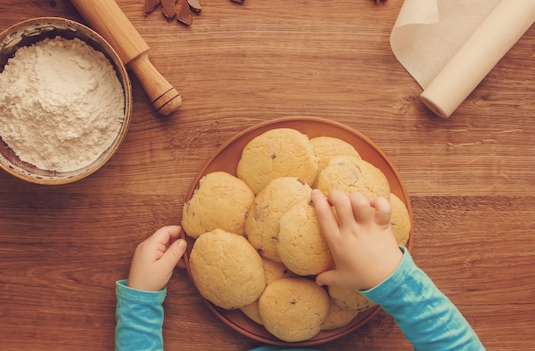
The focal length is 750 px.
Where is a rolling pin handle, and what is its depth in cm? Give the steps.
Position in the image: (155, 85)
Edge pixels: (135, 57), (173, 110)
Apparent size = sqrt((173 - 135)**2 + (110 - 57)**2) = 65 px
Actual size ~ 7.7 cm
Depth = focal length * actual size / apparent size = 750 * 7.7 / 65 = 88.8 cm
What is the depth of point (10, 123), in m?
0.849
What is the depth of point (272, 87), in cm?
92.0
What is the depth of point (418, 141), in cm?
92.6
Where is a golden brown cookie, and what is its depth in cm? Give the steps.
Position in the image: (273, 213)
Edge pixels: (255, 248), (291, 177)
Apparent size = sqrt((291 - 255)**2 + (248 - 177)**2) = 80 px
Actual size ~ 8.6 cm
Depth = focal length * actual size / apparent size = 750 * 8.6 / 80 = 80.6 cm
